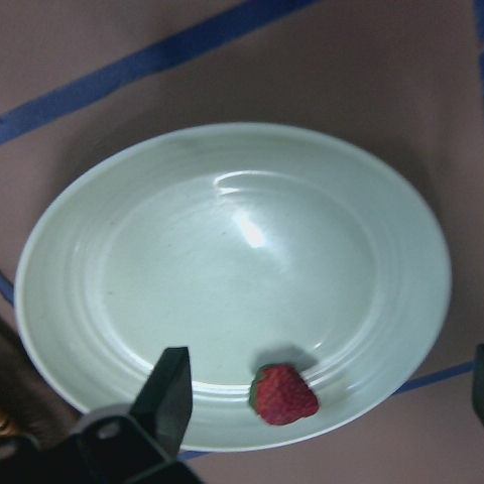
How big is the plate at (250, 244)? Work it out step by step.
Physical size ≈ 19.4 cm
Opposite edges: (16, 286), (449, 286)
Size in the image = 449 - 16 = 433 px
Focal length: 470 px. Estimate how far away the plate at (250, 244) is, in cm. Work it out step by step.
Depth = focal length × physical size / size in the image = 470 × 19.4 / 433 = 21.1 cm
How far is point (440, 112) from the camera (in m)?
0.20
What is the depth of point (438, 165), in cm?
21.6
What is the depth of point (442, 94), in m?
0.20
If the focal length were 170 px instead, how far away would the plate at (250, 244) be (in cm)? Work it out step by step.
Depth = focal length × physical size / size in the image = 170 × 19.4 / 433 = 7.6 cm
